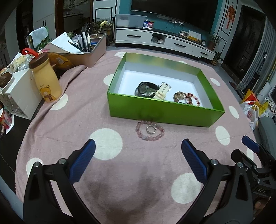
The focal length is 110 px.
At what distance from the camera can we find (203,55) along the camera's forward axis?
167.1cm

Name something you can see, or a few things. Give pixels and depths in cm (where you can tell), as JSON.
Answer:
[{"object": "black watch", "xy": [146, 88], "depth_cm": 28.6}, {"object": "cream strap watch", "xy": [162, 91], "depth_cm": 22.8}, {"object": "red bead bracelet", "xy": [188, 99]}, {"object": "yellow bear bottle", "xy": [46, 79]}, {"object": "pink bead bracelet", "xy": [149, 130]}, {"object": "white box", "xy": [19, 96]}]

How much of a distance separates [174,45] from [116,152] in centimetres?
199.5

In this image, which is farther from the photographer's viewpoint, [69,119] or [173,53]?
[173,53]

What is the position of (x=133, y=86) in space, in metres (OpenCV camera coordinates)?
(-0.015, -0.070, 0.315)

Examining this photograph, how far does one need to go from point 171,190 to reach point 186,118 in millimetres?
160

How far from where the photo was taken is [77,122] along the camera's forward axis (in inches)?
8.50

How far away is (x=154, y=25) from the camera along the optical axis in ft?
5.032

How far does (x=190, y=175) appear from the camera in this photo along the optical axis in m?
0.171

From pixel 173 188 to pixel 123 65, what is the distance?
36.0cm

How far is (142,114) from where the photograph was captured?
0.225 m

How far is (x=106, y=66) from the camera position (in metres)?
0.373

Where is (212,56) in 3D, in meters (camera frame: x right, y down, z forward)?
(1.603, -1.154, 1.667)

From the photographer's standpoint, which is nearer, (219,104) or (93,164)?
(93,164)

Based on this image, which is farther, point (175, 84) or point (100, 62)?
point (100, 62)

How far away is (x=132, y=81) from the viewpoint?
0.330 m

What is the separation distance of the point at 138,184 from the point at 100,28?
0.500 m

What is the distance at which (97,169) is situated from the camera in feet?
0.537
